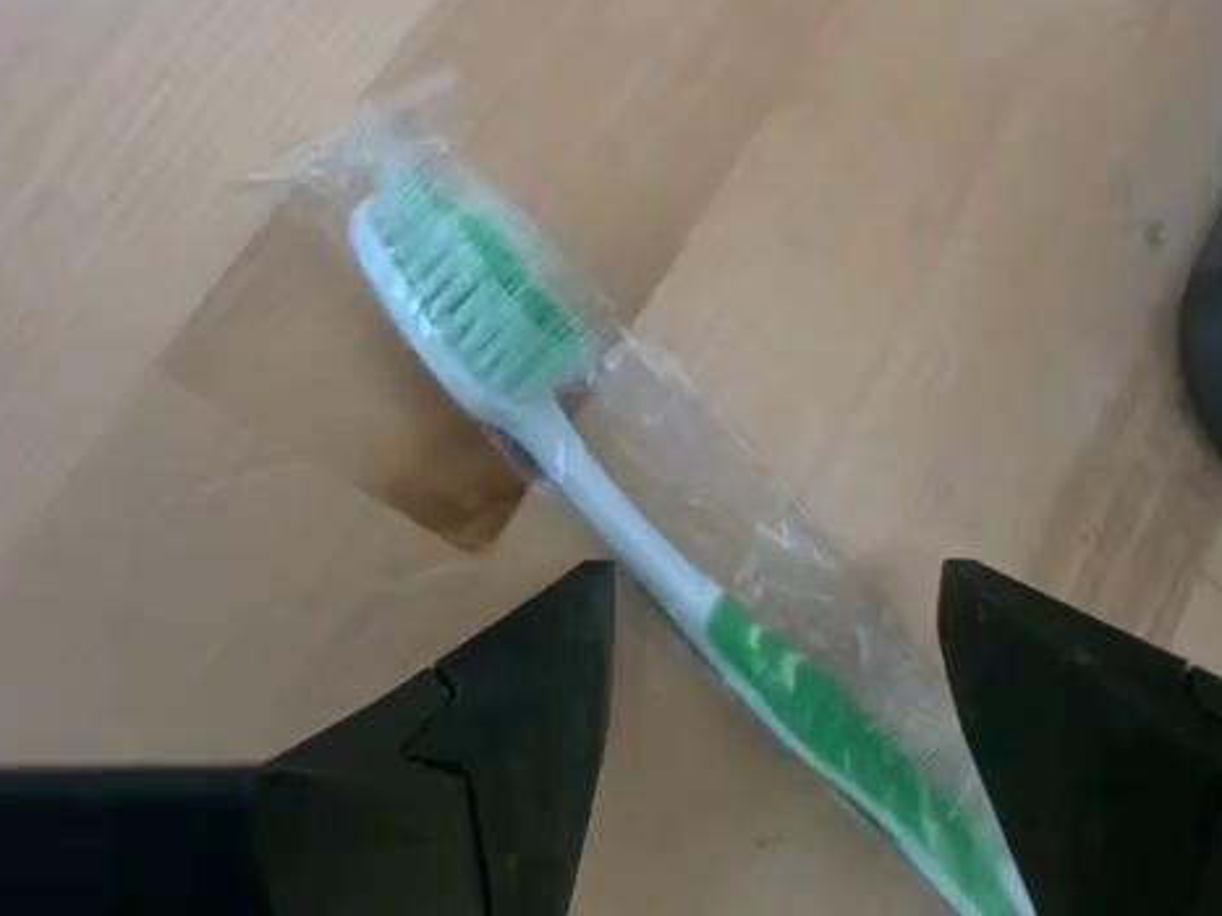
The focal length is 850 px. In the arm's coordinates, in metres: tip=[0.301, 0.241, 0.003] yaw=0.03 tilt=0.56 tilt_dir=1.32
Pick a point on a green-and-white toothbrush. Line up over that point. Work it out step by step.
Green-and-white toothbrush: at (639, 535)
Going straight down, the gripper lands at: (765, 592)
Gap right in the image: about -0.018 m
Gap up in the image: about 0.007 m
Image right, in the arm's axes = (cos(yaw), sin(yaw)) = (cos(0.03), sin(0.03)) = (1.000, 0.030)
Image up, in the arm's axes = (-sin(yaw), cos(yaw)) = (-0.030, 1.000)
Move = gap right * image right + gap up * image up = -0.018 * (1.000, 0.030) + 0.007 * (-0.030, 1.000) = (-0.018, 0.006) m
Goal = tip + move = (0.301, 0.241) + (-0.018, 0.006) = (0.283, 0.247) m
Distance to move = sqrt((-0.018)^2 + 0.006^2) = 0.019 m
Lined up before the move (within 0.02 m)? 0.019 < 0.02, so yes
